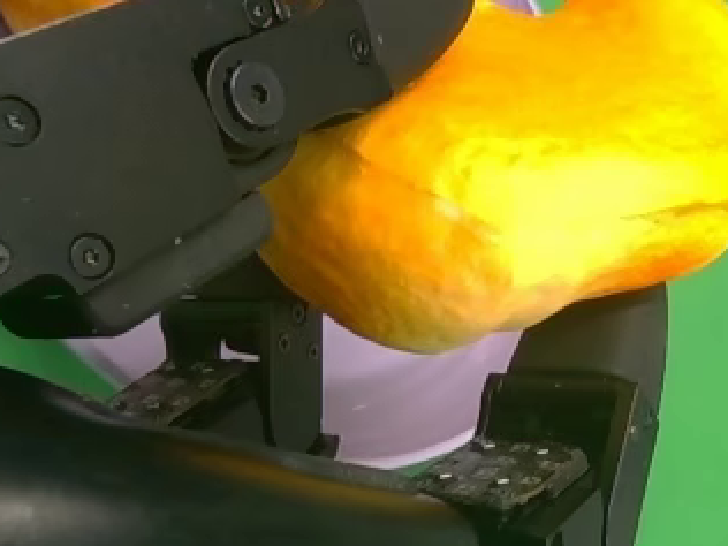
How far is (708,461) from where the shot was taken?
0.320m

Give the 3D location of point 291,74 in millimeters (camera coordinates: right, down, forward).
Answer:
(-9, -25, 117)

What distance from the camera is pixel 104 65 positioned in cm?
10.3

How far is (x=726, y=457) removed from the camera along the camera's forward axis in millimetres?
328

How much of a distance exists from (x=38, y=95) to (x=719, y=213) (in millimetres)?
101

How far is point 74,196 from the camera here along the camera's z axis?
0.101 m

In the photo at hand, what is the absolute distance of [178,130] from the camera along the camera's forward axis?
109 mm

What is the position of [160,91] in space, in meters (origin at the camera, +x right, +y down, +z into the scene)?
(-0.023, -0.021, 0.108)

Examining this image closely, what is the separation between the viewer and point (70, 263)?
0.101 m

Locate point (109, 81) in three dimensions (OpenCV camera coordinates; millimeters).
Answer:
(-27, -21, 103)

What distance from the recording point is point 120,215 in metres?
0.105

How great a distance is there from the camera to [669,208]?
0.141 meters

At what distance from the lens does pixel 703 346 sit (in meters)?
0.338
